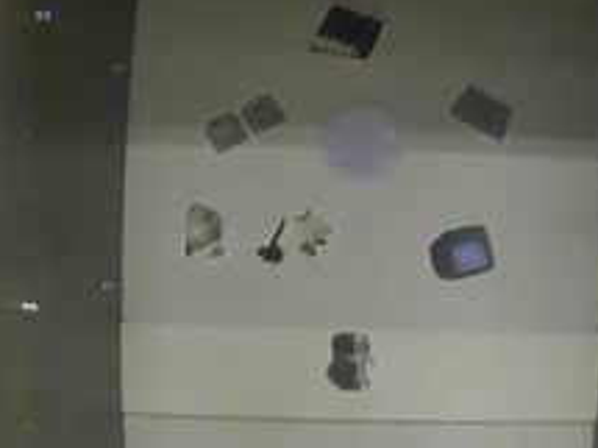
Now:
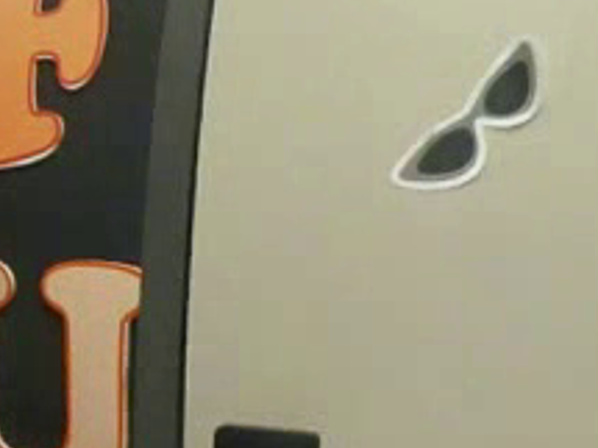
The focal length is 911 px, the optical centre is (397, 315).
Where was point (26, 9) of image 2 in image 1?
out of view
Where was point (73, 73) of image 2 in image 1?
out of view
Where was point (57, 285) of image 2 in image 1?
out of view
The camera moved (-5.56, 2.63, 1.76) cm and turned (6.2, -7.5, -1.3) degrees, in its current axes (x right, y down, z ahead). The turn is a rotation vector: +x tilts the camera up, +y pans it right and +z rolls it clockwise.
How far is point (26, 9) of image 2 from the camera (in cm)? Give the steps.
In image 1: out of view, so can't triangulate
Depth by eye ≈ 74.1 cm
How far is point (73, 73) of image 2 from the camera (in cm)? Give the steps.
In image 1: out of view, so can't triangulate
Depth by eye ≈ 73.3 cm
